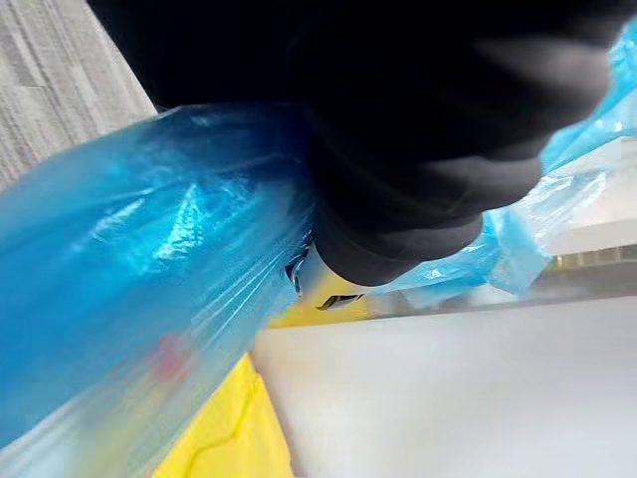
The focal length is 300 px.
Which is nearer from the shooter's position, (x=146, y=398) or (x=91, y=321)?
(x=91, y=321)

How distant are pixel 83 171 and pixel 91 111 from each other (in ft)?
2.553

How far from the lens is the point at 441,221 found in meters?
0.062

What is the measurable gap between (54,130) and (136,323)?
2.437ft

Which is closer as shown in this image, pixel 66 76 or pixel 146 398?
pixel 146 398

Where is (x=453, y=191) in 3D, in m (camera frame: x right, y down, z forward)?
(0.025, -0.011, 0.058)

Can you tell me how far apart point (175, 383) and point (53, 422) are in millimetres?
32

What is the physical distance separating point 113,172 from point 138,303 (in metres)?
0.029

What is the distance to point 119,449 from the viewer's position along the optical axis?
0.302 ft

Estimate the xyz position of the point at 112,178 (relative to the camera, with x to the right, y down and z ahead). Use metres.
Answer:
(-0.043, -0.014, 0.061)

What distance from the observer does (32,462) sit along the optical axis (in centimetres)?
7.3

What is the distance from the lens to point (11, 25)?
0.552m

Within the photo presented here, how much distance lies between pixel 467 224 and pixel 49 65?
2.797ft

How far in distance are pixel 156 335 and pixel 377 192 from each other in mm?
65

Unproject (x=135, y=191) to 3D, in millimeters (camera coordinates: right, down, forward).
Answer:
(-39, -12, 62)

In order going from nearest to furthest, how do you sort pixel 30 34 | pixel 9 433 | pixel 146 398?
1. pixel 9 433
2. pixel 146 398
3. pixel 30 34

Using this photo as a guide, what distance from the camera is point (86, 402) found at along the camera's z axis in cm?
7.5

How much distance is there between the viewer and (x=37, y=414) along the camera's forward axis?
0.199 ft

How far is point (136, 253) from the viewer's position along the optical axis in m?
0.065

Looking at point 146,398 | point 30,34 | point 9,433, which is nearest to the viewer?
point 9,433

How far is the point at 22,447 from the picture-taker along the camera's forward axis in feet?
0.237

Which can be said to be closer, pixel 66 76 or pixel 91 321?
pixel 91 321

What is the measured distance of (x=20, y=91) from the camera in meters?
0.547
